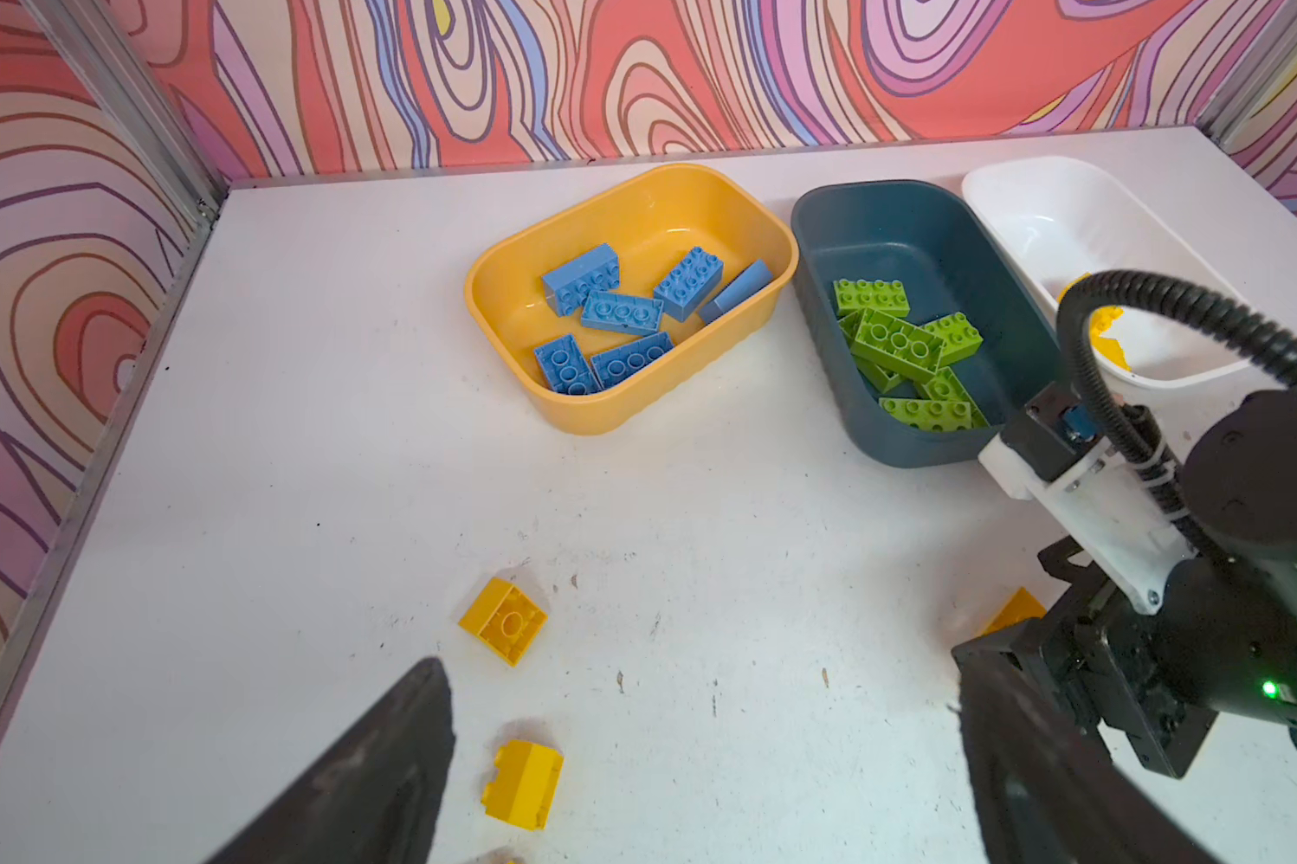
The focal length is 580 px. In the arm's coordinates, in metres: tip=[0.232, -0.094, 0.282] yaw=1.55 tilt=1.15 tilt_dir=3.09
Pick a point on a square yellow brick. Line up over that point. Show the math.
Square yellow brick: pixel (501, 621)
Where the gripper would land: (653, 819)
Offset right in the picture ≈ -0.092 m
Offset up in the picture ≈ 0.086 m
Picture right, in the arm's axes = (cos(yaw), sin(yaw)) = (cos(1.55), sin(1.55)) = (0.021, 1.000)
Picture up, in the arm's axes = (-sin(yaw), cos(yaw)) = (-1.000, 0.021)
Move = offset right × picture right + offset up × picture up = -0.092 × (0.021, 1.000) + 0.086 × (-1.000, 0.021) = (-0.088, -0.090) m
New position = tip + move = (0.232, -0.094) + (-0.088, -0.090) = (0.144, -0.184) m
Length of the move = √((-0.088)² + (-0.090)²) = 0.126 m
Lined up already (within 0.02 m)? 0.126 ≥ 0.02, so no
